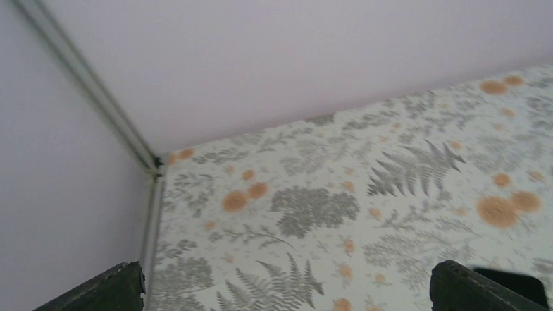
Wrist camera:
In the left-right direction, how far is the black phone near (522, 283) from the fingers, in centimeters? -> 26.4 centimeters to the right
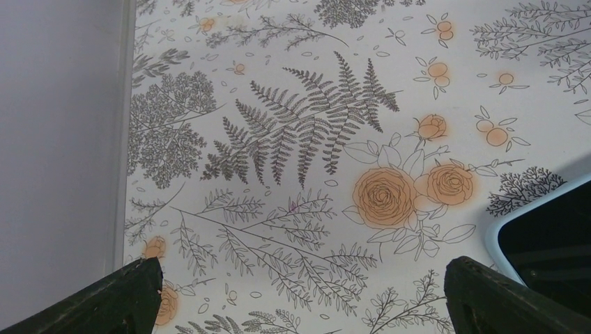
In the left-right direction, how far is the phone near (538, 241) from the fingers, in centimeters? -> 12.5 centimeters to the right
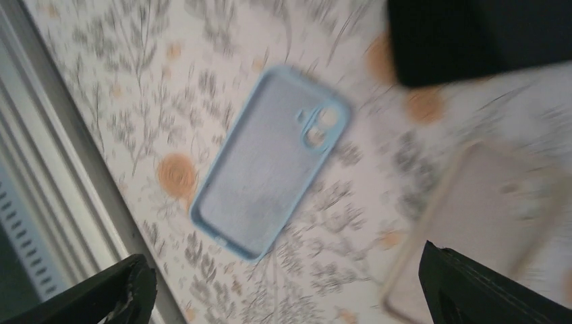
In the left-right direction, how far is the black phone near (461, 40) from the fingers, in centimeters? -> 11.2 centimeters to the right
